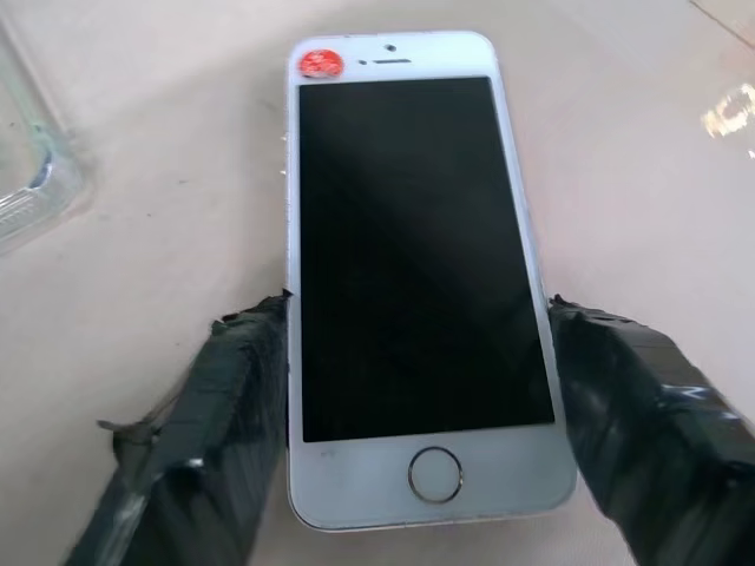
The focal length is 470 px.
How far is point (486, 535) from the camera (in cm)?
9.4
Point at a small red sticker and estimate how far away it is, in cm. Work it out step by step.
Position in the image: (321, 64)
Edge pixels: (299, 63), (342, 63)
Size in pixels = 342 - 299 = 43 px
Actual size: about 1.2 cm
Depth = focal length * actual size / size in pixels = 470 * 1.2 / 43 = 13.1 cm
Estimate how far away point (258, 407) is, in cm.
7.2
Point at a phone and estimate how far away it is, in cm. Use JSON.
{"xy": [426, 412], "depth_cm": 9.0}
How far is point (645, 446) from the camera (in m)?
0.07
